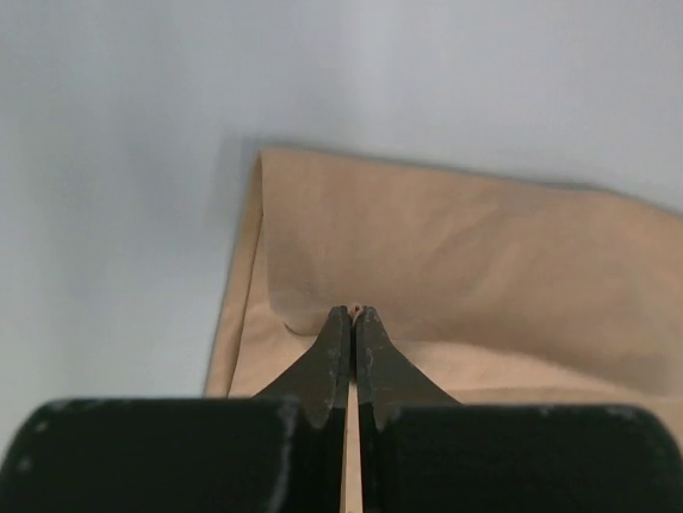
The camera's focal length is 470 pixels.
- how far between the spot at x=137, y=264 and the spot at x=116, y=276
In mm, please. No need to be exact. Return JSON.
- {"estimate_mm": 10}
- distance from the spot at x=501, y=223 to the spot at x=361, y=98? In mm, please. No need to be exact. Return JSON.
- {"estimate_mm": 85}
- From the camera, how far is the tan cloth at pixel x=486, y=259? In mm, please. No need to be exact. Return JSON.
- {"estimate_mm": 213}
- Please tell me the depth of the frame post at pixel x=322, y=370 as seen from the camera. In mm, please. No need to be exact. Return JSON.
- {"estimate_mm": null}
